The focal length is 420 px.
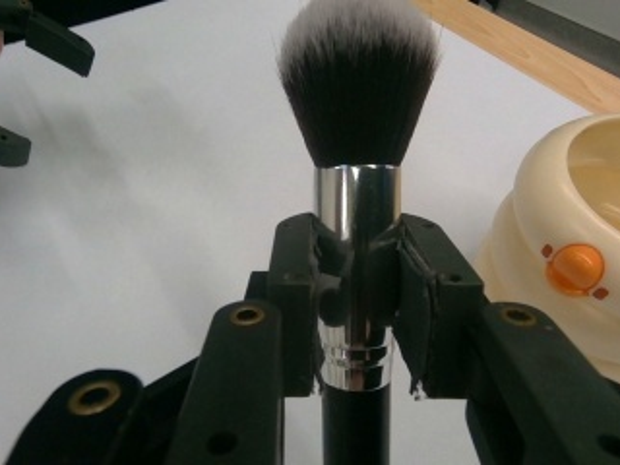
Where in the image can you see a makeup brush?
(355, 117)

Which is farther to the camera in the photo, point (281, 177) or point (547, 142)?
point (281, 177)

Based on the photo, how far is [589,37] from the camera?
57.93 inches

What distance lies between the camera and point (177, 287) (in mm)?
252

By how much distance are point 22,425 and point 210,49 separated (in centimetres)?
33.7

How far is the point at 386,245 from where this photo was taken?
91 millimetres

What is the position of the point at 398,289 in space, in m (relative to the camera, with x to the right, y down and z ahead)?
(0.019, 0.012, 0.092)

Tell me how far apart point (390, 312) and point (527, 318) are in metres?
0.029

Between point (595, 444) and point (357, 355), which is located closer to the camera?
point (595, 444)

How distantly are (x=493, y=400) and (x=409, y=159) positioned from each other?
0.258 meters

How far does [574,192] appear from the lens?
0.155m

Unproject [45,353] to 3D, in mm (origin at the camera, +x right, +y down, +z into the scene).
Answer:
(-144, 66, 229)

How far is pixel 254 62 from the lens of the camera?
38.7cm

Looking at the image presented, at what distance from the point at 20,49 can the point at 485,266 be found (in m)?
0.457

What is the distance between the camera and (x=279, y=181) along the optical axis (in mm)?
300

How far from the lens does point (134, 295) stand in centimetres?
24.9

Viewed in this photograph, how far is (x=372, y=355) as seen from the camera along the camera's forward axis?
0.091m
